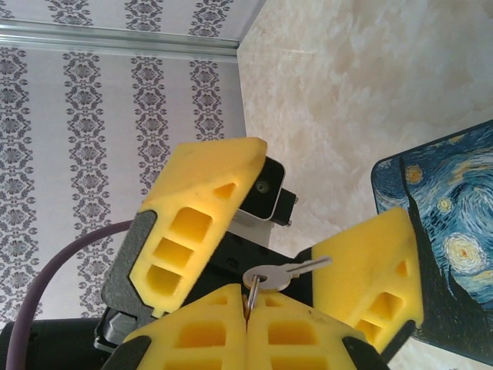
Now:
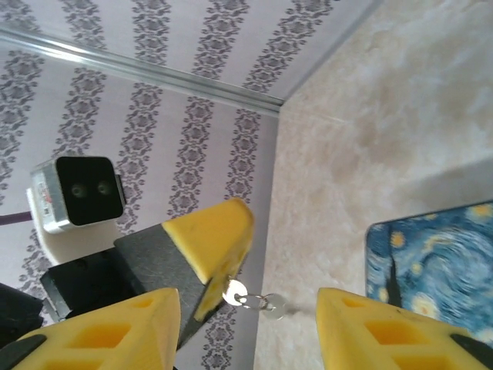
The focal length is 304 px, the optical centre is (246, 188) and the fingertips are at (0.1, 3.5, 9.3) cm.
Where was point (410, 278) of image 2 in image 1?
[438, 218]
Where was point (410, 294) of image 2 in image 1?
[441, 237]
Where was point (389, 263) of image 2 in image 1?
[407, 203]
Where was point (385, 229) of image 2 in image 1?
[395, 164]
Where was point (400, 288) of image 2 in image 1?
[427, 231]
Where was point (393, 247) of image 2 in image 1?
[409, 184]
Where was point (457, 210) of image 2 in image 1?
[489, 125]
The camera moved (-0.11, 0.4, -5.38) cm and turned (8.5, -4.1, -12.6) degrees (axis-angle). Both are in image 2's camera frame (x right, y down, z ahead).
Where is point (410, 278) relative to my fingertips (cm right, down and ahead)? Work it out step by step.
In image 1: (438, 218)
Lens distortion: small
With the camera's turn undone = (438, 218) rotated by (-8.5, 4.1, 12.6) degrees = (460, 315)
Parallax in x = 460 − 410 = 50 px
Pixels from centre = 460 − 246 = 214 px
Depth = (focal length × move right − pixels from centre × move ahead) / parallax = (304 × (-0.11) − 214 × (-5.38)) / 50 = (-33.44 − (-1151.32)) / 50 = 1117.88 / 50 = 22.4 cm
Right of the camera = (x − centre x) × depth / focal length = (410 − 246) × 22.4 / 304 = 12.1 cm
Down from the camera = (y − centre y) × depth / focal length = (278 − 188) × 22.4 / 304 = 6.6 cm
From the fingertips = (right, down, depth) − fingertips = (12.1, 6.6, 22.4) − (0.1, 3.5, 9.3) = (12.0, 3.1, 13.1) cm
Would the fingertips close on that exact spot? no
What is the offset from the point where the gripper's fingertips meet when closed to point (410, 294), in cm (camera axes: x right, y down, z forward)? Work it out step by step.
In image 1: (441, 237)
Lens distortion: small
With the camera's turn undone = (441, 237) rotated by (-8.5, 4.1, 12.6) degrees = (461, 337)
Parallax in x = 461 − 410 = 51 px
Pixels from centre = 461 − 246 = 215 px
Depth = (focal length × move right − pixels from centre × move ahead) / parallax = (304 × (-0.11) − 215 × (-5.38)) / 51 = (-33.44 − (-1156.7)) / 51 = 1123.26 / 51 = 22.0 cm
Right of the camera ≈ 12.0 cm
Down from the camera ≈ 7.8 cm
From the fingertips = (right, down, depth) − fingertips = (12.0, 7.8, 22.0) − (0.1, 3.5, 9.3) = (11.9, 4.3, 12.7) cm
Would the fingertips close on that exact spot? no
